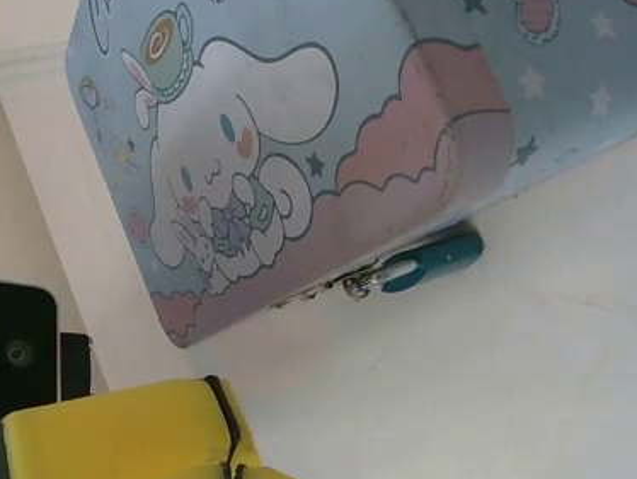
From the camera's viewpoint, is the spot at pixel <464, 201> closer in than the spot at pixel <276, 208>? Yes or no?
yes
The spot at pixel <496, 369> is how far from the camera?
roughly 22.9 cm
Determine whether the spot at pixel <65, 203> or the spot at pixel <431, 377> is closer to the camera.
the spot at pixel <431, 377>
Find the distance between the spot at pixel <496, 369> and the spot at pixel <276, 208>.
roughly 10.5 cm
In terms of distance to the camera, which is greater: the spot at pixel <421, 159> or the spot at pixel <164, 63>?
the spot at pixel <164, 63>
